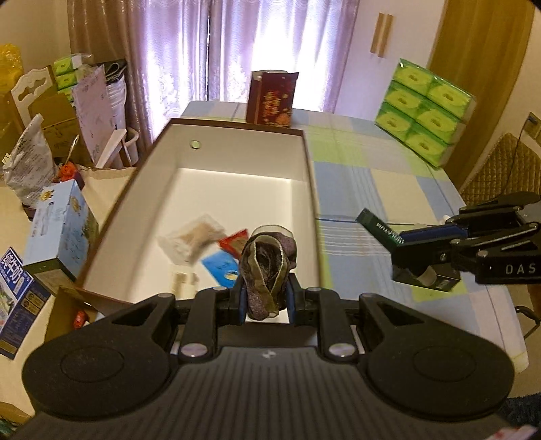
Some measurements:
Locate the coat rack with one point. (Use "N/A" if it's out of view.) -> N/A
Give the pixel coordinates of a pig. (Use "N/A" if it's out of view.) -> N/A
